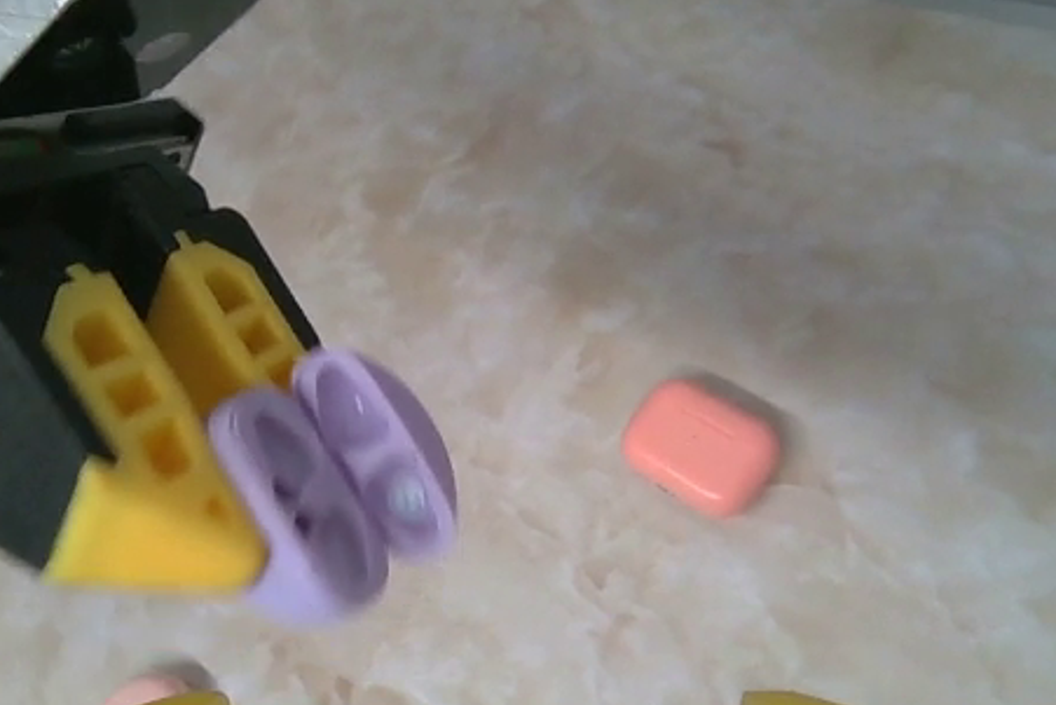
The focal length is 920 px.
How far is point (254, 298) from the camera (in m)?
0.200
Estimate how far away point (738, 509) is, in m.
0.359
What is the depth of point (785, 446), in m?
0.375
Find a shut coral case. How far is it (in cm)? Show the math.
Position in the image: (698, 446)
Endpoints: (636, 414), (767, 483)
Apparent span = √((767 - 636)² + (483 - 414)²) = 148 px
Real span ≈ 5.8 cm
Depth = focal length × real span / apparent span = 920 × 5.8 / 148 = 36.1 cm
